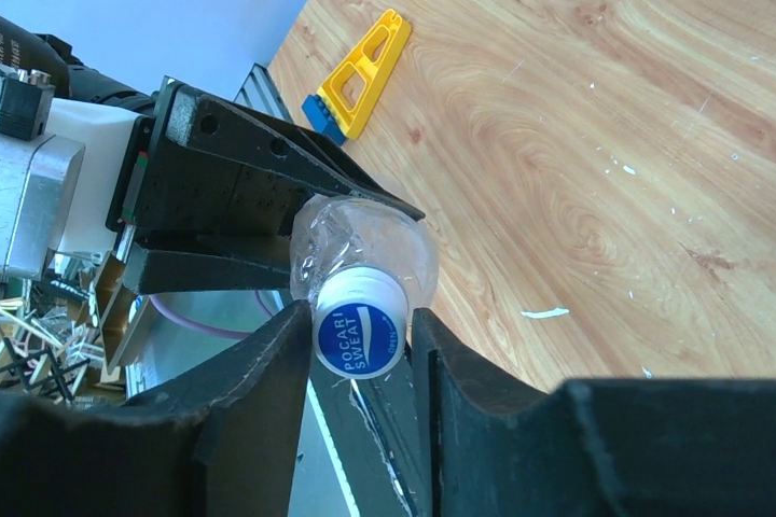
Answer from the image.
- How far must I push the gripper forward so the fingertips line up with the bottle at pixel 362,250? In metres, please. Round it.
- 0.03 metres
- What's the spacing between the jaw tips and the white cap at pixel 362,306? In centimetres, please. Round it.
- 1 centimetre
